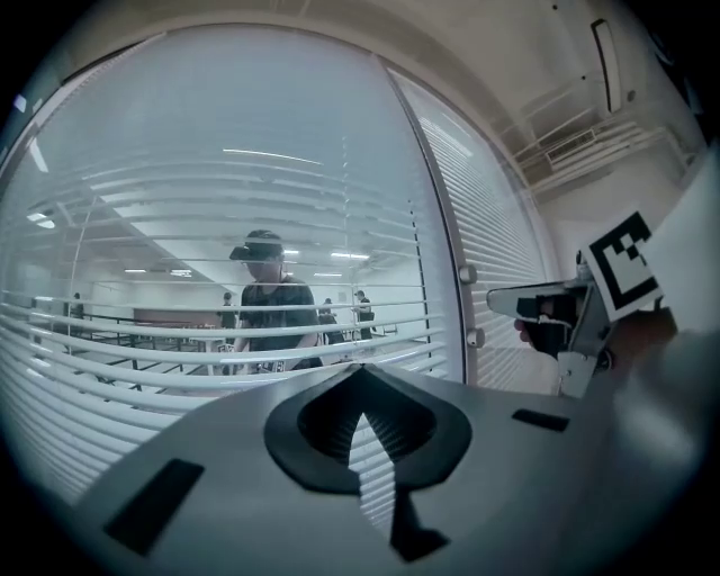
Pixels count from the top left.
- Which is the far one, the surface at (389, 378) or the surface at (434, 188)? Use a full sentence.
- Out of the surface at (389, 378) and the surface at (434, 188), the one further from the camera is the surface at (434, 188).
- How far away from the viewer does the surface at (407, 384) sit? Tell me briefly.
- The scene depth at the surface at (407, 384) is 7.6 centimeters.
- I'm wondering how far the surface at (433, 183) is from the surface at (421, 198). Use a full sentence.
- The 3D distance between the surface at (421, 198) and the surface at (433, 183) comes to 4.9 centimeters.
- From this vantage point, how far off is the surface at (421, 198)? Tell me briefly.
- The surface at (421, 198) sits 26.0 centimeters from the camera.
- Quick check: how far is the surface at (464, 350) from the surface at (464, 275)? Use a full sentence.
- In the real scene, the surface at (464, 350) and the surface at (464, 275) are separated by 11.1 centimeters, point to point.
- Range to the surface at (464, 275)? Use a full sentence.
- The camera sees the surface at (464, 275) at a depth of 22.9 centimeters.
- Pick the farther one: the surface at (464, 350) or the surface at (433, 183). Use a full sentence.
- When the surface at (464, 350) and the surface at (433, 183) are compared by camera distance, the farther is the surface at (433, 183).
